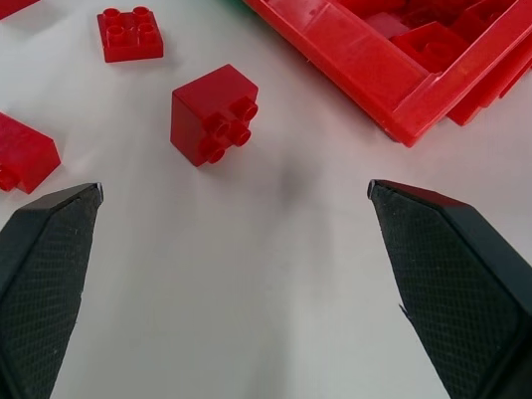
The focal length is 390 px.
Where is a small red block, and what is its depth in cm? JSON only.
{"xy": [130, 34], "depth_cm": 21.9}
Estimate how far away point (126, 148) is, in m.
0.184
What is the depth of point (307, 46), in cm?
19.9
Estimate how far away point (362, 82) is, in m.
0.182
